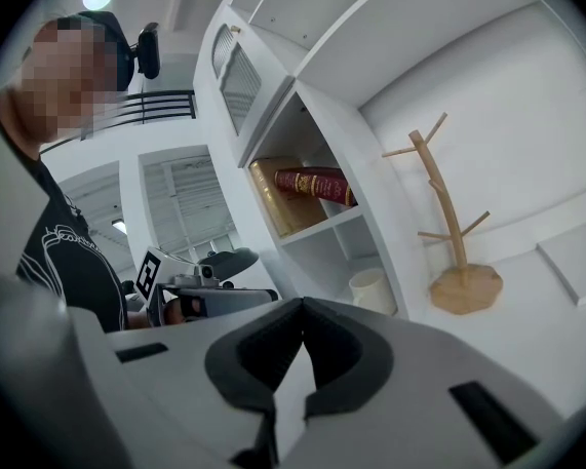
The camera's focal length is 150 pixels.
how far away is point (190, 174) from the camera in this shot Around 85.0in.
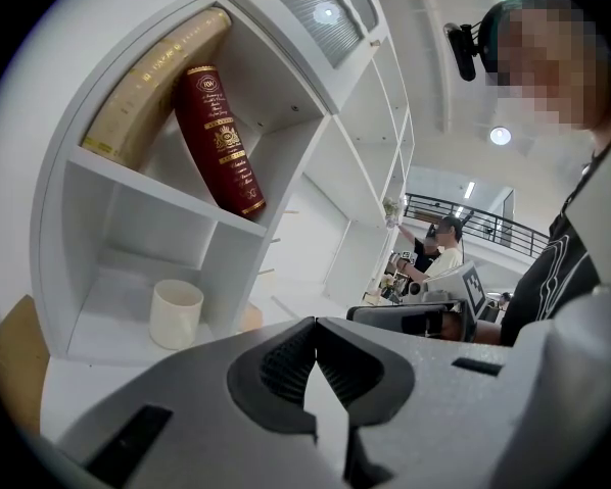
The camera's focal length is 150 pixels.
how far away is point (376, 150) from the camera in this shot Around 23.5in.
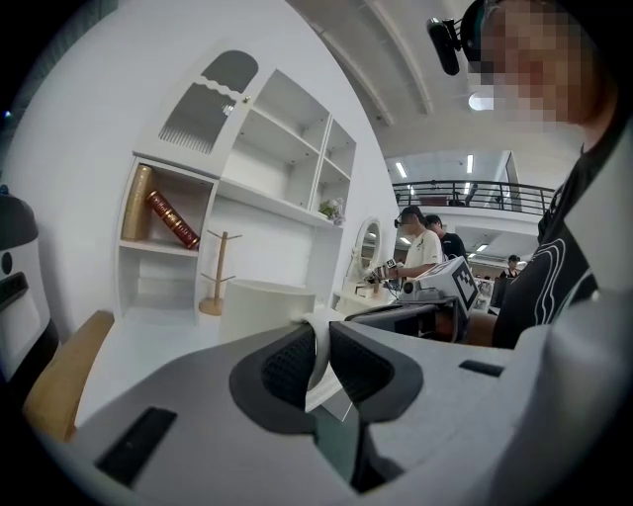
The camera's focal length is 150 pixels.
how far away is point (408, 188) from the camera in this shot Around 172.6in.
